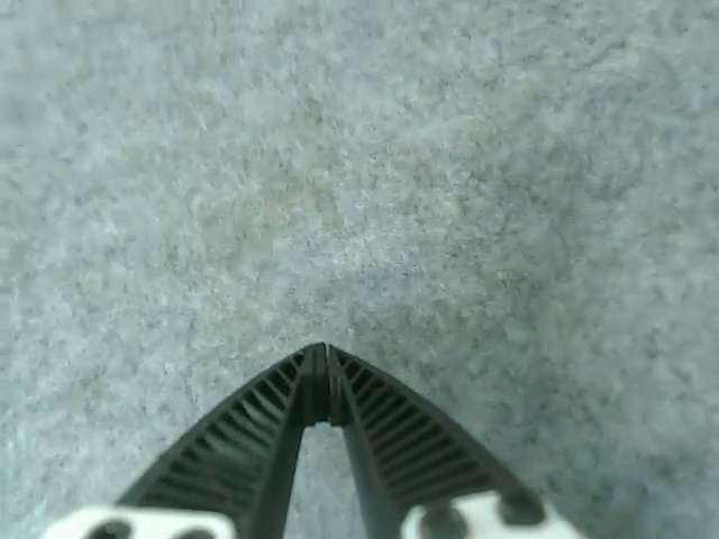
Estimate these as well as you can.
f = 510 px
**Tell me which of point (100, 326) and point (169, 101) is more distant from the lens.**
Point (169, 101).

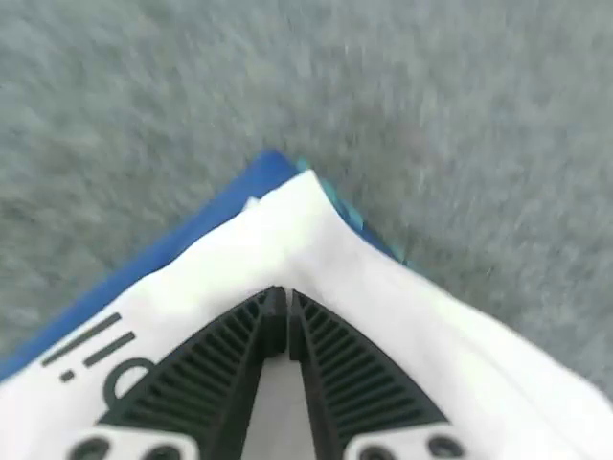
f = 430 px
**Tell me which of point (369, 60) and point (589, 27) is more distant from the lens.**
Point (589, 27).

